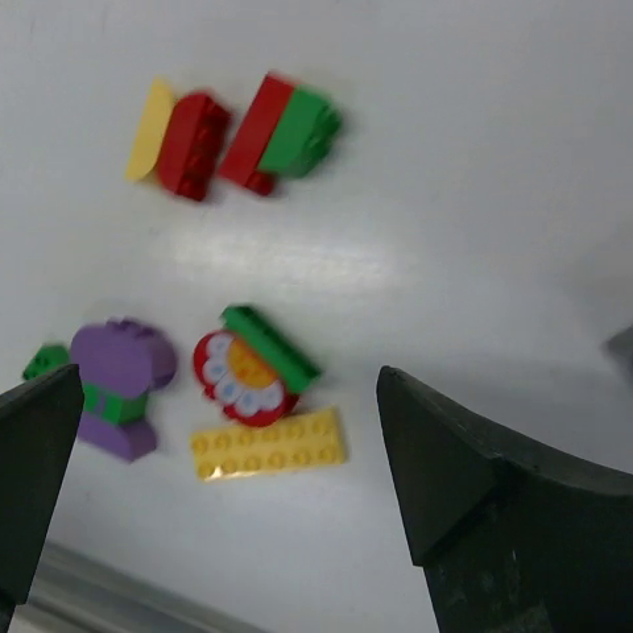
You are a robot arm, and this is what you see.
In the camera image, is it false that the small green brick located at (310, 121) isn't on the purple rounded brick located at (123, 356)'s right? -> Yes.
For a vector drawn from the small green brick located at (310, 121) to the purple rounded brick located at (123, 356) in image coordinates, does its horizontal component point left or right? -> Left.
Which side of the yellow plate located at (158, 108) would you tap to send it toward the middle of the picture, left or right? -> Left.
